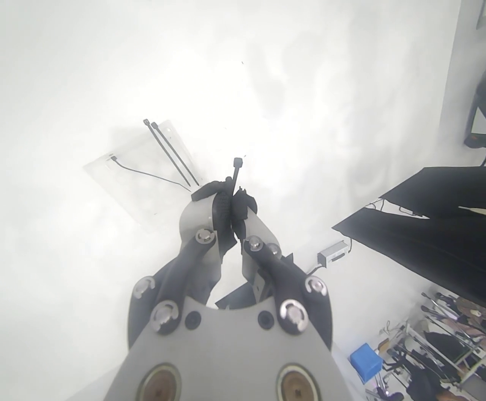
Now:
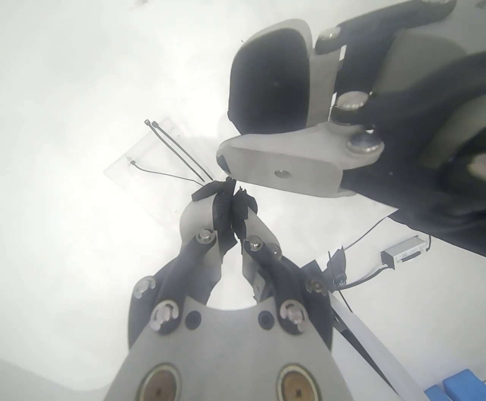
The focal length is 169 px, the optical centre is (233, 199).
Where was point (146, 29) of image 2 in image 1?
[151, 21]
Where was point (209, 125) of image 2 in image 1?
[203, 132]
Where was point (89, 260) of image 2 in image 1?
[36, 266]
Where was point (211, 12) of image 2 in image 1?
[220, 27]
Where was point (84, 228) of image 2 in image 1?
[34, 226]
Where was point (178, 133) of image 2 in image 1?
[170, 134]
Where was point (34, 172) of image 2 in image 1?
out of view
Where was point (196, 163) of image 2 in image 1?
[185, 167]
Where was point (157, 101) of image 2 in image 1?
[152, 97]
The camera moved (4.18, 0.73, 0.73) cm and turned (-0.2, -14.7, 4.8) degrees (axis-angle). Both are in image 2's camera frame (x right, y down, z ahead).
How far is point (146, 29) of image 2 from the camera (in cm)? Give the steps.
In image 1: (151, 21)
Lens distortion: small
Corrected for the turn = (151, 21) rotated by (0.2, 14.7, -4.8) degrees = (187, 41)
Disparity in x = 187 - 146 = 41 px
Pixels from centre = 187 - 233 = -46 px
Depth = (focal length · move right - pixels from centre · move ahead) / disparity = (169 · 4.18 - (-46) · 0.73) / 41 = (706.42 - (-33.58)) / 41 = 740 / 41 = 18.0 cm
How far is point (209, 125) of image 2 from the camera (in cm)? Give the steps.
In image 1: (203, 132)
Lens distortion: small
Corrected for the turn = (203, 132) rotated by (0.2, 14.7, -4.8) degrees = (241, 133)
Disparity in x = 241 - 209 = 32 px
Pixels from centre = 241 - 233 = 8 px
Depth = (focal length · move right - pixels from centre · move ahead) / disparity = (169 · 4.18 - 8 · 0.73) / 32 = (706.42 - 5.84) / 32 = 700.58 / 32 = 21.9 cm
